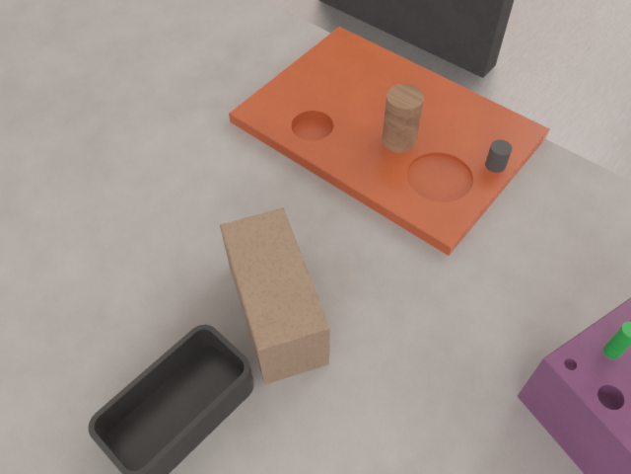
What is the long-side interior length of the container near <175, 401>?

~3 inches.

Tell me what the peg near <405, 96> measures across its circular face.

~1 inch.

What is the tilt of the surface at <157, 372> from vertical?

~1°.

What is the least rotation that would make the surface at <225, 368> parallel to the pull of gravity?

~90°.

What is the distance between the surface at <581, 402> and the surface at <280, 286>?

~6 inches.

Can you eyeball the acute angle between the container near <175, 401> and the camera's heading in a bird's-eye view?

~44°.

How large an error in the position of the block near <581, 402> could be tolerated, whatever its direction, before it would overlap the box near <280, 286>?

~4 inches.

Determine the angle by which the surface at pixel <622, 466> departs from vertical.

~0°.

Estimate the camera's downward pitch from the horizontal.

~55°.

